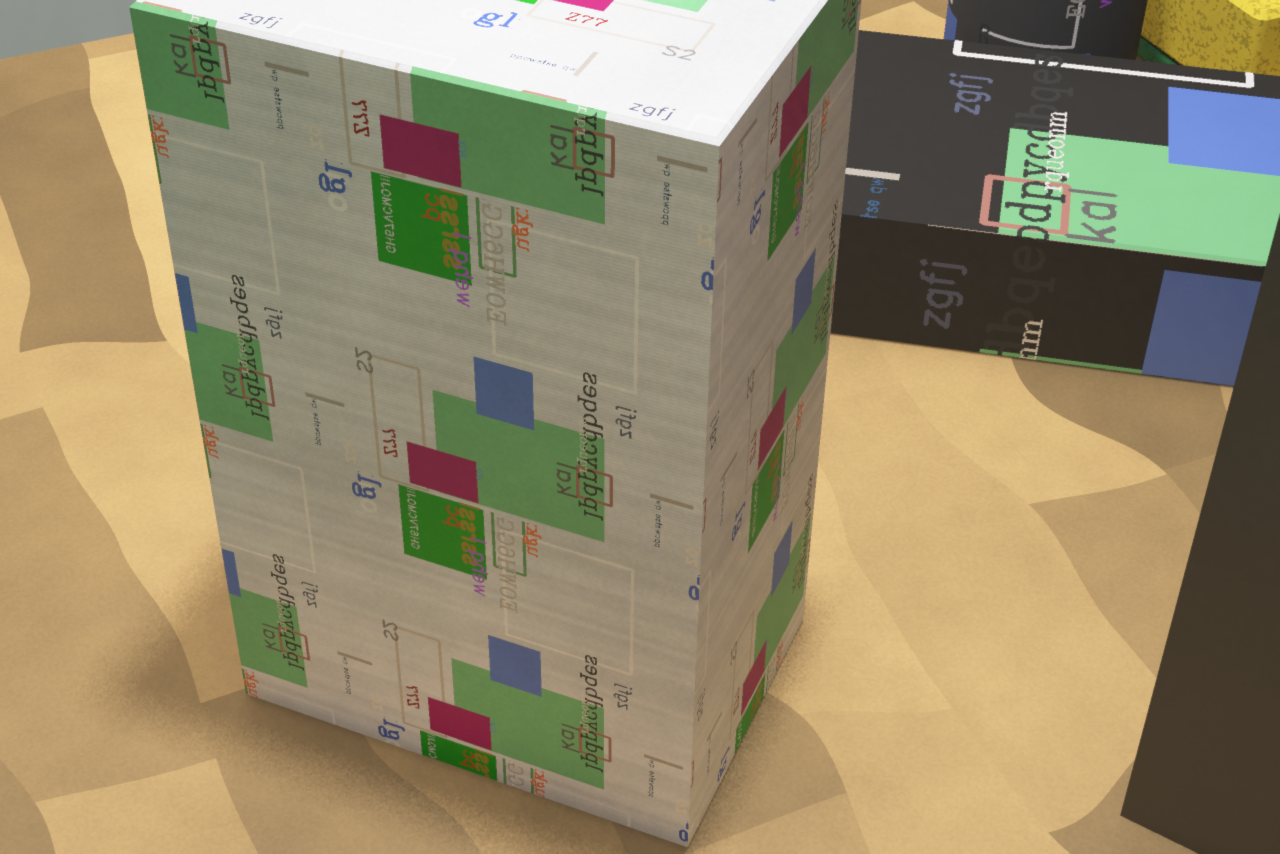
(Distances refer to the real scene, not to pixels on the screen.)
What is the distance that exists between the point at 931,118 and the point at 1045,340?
2.57 inches

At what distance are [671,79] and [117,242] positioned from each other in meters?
0.274

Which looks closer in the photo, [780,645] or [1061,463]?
[780,645]

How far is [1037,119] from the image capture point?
498 mm

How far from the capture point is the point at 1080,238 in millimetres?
458

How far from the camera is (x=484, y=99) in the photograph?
0.921 ft

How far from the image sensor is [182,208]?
1.045 feet

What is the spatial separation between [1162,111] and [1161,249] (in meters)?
0.062

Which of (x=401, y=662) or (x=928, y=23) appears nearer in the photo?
(x=401, y=662)

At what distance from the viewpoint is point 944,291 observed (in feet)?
1.556

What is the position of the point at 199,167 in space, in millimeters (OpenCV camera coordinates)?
(-69, -41, 311)

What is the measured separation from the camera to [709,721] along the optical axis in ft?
1.170

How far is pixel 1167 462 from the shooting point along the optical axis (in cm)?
45.4

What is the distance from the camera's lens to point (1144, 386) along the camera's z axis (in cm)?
47.5

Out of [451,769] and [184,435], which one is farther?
[184,435]

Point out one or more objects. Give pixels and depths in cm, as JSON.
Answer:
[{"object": "box", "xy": [511, 363], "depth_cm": 31.0}]

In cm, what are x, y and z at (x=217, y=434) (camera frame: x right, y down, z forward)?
(-7.5, 0.1, 35.0)

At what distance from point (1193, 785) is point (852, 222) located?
16.4 centimetres
